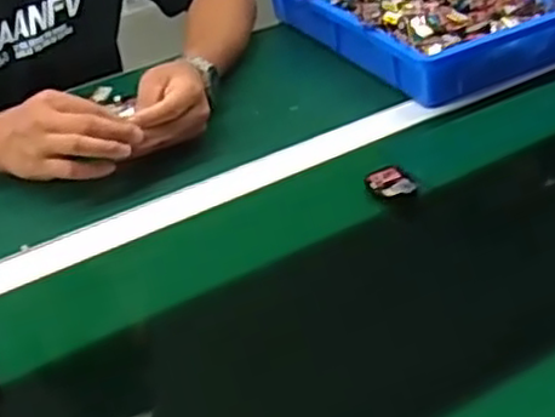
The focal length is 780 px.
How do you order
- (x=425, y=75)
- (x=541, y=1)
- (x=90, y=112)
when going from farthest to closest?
(x=541, y=1) → (x=425, y=75) → (x=90, y=112)

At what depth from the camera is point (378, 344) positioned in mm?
938

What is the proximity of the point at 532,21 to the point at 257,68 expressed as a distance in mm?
316

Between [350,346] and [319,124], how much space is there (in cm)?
28.6

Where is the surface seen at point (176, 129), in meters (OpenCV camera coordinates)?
(-0.094, -0.074, 0.745)

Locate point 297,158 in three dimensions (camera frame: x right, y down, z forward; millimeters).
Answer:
(20, -49, 771)

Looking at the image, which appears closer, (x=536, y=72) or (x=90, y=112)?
(x=90, y=112)

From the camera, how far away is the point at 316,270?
93.9 centimetres

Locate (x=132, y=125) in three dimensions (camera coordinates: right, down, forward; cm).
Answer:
(-12.9, -7.4, 71.5)

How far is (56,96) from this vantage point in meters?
0.713

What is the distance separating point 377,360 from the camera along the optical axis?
935mm

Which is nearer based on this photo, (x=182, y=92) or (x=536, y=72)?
(x=182, y=92)

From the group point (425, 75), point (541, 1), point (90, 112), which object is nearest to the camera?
point (90, 112)

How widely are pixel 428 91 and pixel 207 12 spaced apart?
305 millimetres

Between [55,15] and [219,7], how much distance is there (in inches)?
7.48

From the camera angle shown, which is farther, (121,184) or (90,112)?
(121,184)

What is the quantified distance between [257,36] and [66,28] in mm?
236

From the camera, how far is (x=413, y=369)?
960mm

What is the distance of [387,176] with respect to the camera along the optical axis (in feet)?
2.314

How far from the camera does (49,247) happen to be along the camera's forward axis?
0.679 meters

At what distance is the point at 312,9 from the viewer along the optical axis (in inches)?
36.59

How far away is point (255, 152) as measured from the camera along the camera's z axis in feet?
2.644

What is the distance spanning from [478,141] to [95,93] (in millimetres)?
421
